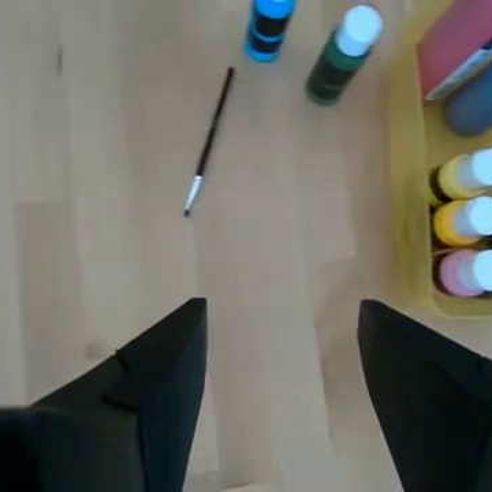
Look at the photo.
Could you work out how far sideways the hand must move to line up with the green bottle near (353, 38)?
Answer: Right by 2.5 inches
Please estimate how far the green bottle near (353, 38) lies ahead of the gripper tips along its pointing axis.
Answer: 9.6 inches
in gripper-cam coordinates, is the green bottle near (353, 38) an up move or a down move?
Answer: Up
